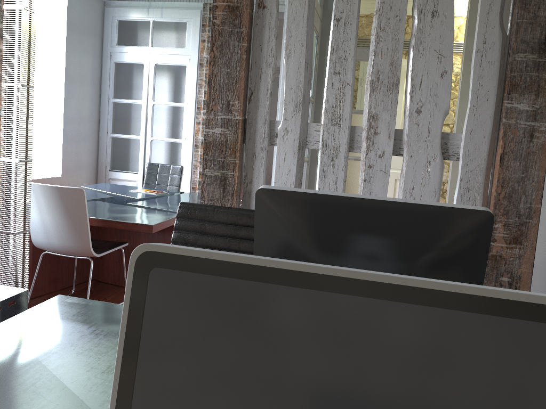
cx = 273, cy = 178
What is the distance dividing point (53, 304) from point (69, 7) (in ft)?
14.9

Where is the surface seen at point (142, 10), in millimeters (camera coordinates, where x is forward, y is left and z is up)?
(5633, 1562, 2004)

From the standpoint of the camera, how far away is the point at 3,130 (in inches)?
99.8

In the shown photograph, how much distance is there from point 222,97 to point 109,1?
438 centimetres

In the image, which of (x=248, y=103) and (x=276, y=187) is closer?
(x=276, y=187)

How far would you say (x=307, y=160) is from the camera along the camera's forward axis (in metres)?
3.41

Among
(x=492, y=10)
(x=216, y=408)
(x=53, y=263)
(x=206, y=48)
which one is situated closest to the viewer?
(x=216, y=408)

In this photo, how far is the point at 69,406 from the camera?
987mm

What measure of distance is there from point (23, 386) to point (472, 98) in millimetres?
1856

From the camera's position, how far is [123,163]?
624 cm

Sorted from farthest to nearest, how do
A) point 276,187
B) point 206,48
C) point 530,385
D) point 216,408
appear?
point 206,48
point 276,187
point 216,408
point 530,385

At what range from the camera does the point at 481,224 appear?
3.03 feet

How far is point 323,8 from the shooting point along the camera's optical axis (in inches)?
136

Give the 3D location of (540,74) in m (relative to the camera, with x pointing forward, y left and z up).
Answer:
(1.88, -1.06, 0.41)

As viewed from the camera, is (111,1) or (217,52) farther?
(111,1)

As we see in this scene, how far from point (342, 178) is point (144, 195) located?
9.20ft

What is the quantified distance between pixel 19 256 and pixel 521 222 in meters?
2.50

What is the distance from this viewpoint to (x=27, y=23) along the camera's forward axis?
8.12 feet

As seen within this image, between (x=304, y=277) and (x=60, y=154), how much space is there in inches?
213

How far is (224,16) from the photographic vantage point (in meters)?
2.14

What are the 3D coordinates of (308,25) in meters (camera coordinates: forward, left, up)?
(2.11, -0.16, 0.68)

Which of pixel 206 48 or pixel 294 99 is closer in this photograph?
pixel 294 99

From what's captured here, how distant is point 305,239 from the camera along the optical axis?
1000 mm
